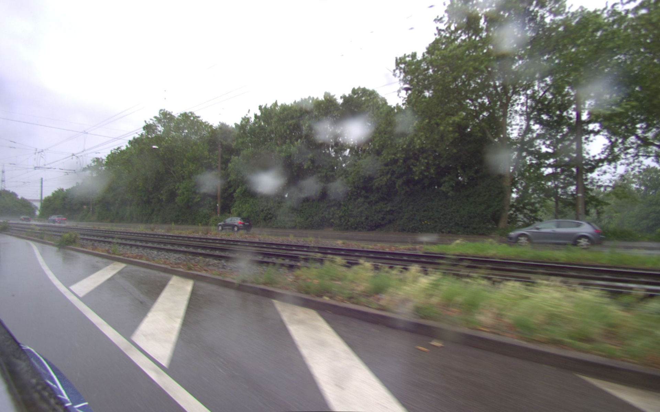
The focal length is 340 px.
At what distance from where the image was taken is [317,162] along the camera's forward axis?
3555 cm

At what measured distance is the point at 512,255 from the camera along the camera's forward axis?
34.6 feet

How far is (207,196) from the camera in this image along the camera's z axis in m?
48.3

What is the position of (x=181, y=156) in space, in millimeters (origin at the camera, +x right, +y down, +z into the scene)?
(-21519, -7129, 51487)

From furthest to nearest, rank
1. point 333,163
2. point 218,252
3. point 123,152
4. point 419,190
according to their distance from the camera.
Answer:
1. point 123,152
2. point 333,163
3. point 419,190
4. point 218,252

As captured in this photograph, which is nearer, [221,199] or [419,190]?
[419,190]

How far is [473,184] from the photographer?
2591 centimetres

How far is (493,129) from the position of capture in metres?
31.7

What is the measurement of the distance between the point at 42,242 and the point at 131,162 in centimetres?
4811

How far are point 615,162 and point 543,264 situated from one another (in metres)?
20.0

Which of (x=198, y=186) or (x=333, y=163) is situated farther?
(x=198, y=186)

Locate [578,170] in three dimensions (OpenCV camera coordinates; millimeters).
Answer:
(16757, -2243, 22681)

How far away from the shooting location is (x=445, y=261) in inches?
424

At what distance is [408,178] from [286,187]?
15510mm

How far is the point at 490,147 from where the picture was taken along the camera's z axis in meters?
24.7

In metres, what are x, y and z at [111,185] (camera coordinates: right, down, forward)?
(-41.14, -3.53, 66.28)

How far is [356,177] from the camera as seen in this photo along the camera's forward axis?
30990 millimetres

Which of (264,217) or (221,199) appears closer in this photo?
(264,217)

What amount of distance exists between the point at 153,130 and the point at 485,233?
4864 centimetres

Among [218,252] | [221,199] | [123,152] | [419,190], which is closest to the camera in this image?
[218,252]

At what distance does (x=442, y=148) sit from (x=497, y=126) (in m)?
7.07

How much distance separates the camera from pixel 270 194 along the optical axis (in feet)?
131

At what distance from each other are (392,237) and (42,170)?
32.9 metres
